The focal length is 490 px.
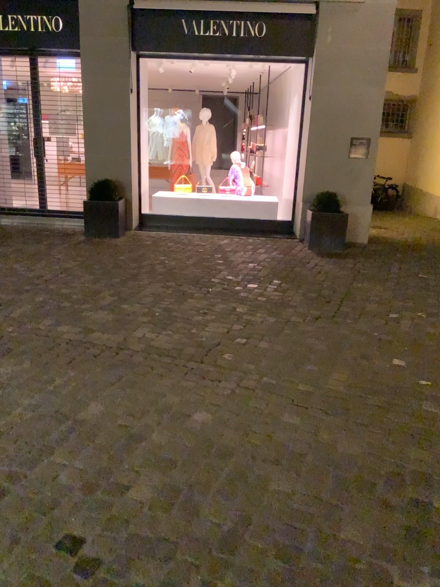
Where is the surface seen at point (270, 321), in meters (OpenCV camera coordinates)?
(0.42, 0.28, 3.98)

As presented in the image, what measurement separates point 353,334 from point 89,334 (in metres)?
1.99

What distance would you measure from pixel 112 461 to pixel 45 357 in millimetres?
1250

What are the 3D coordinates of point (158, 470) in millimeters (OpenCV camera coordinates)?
(-263, 790, 2098)

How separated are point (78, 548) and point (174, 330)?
84.1 inches

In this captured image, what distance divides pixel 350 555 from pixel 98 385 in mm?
1659

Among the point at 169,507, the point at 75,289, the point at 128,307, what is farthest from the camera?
the point at 75,289

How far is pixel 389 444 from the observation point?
237 centimetres

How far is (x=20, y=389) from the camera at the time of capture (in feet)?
8.94

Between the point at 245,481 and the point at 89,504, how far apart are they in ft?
2.09

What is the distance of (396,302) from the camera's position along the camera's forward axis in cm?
445

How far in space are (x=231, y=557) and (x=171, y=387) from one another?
1.28 meters

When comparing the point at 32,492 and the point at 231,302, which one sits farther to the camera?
the point at 231,302

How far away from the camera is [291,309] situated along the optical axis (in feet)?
13.9

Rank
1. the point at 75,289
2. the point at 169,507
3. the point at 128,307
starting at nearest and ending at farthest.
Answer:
1. the point at 169,507
2. the point at 128,307
3. the point at 75,289

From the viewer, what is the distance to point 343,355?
338cm

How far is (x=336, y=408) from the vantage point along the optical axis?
2695 millimetres

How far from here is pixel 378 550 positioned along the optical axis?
5.65 ft

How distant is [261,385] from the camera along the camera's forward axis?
9.62 ft

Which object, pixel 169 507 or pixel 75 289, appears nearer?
pixel 169 507

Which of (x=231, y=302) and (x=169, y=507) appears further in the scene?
(x=231, y=302)

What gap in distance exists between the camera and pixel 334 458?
2.25 m

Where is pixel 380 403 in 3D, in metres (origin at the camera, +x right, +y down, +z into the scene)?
(0.91, 0.66, 2.75)
